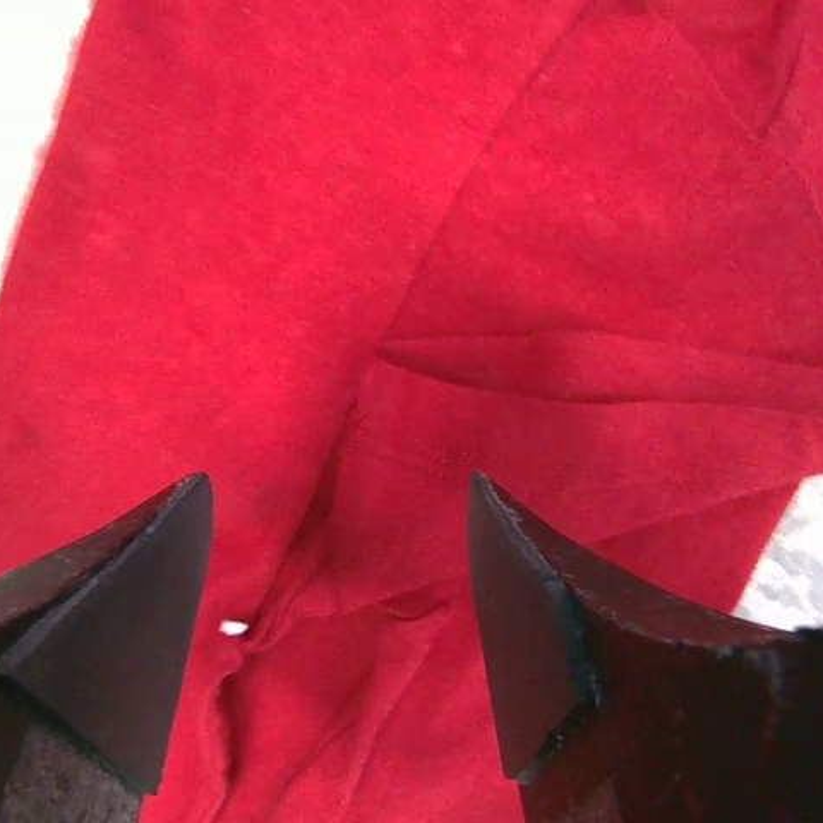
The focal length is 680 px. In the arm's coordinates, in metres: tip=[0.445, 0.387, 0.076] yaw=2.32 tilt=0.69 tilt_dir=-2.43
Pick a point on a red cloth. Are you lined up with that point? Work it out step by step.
Red cloth: pixel (352, 256)
Spot straight below the gripper: (337, 445)
Error right in the picture ≈ 0.004 m
Error up in the picture ≈ 0.052 m
Picture right, in the arm's axes = (cos(yaw), sin(yaw)) = (cos(2.32), sin(2.32)) = (-0.681, 0.732)
Picture up, in the arm's axes = (-sin(yaw), cos(yaw)) = (-0.732, -0.681)
Move = error right * picture right + error up * picture up = 0.004 * (-0.681, 0.732) + 0.052 * (-0.732, -0.681) = (-0.041, -0.032) m
Target = tip + move = (0.445, 0.387) + (-0.041, -0.032) = (0.404, 0.355) m
Distance to move = sqrt((-0.041)^2 + (-0.032)^2) = 0.052 m
Lined up (within 0.02 m)? 0.052 >= 0.02, so no
